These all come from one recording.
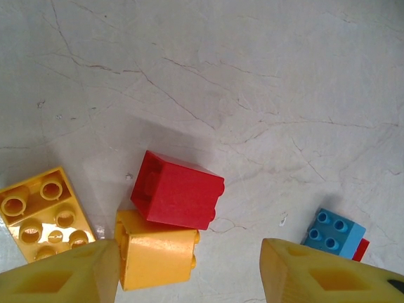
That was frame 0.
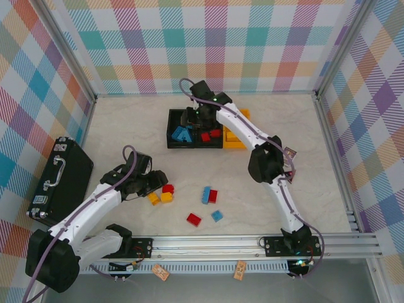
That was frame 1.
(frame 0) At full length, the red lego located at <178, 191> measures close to 5 centimeters.
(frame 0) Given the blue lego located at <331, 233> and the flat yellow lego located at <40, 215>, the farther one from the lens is the blue lego.
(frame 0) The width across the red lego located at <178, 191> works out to 3 centimeters.
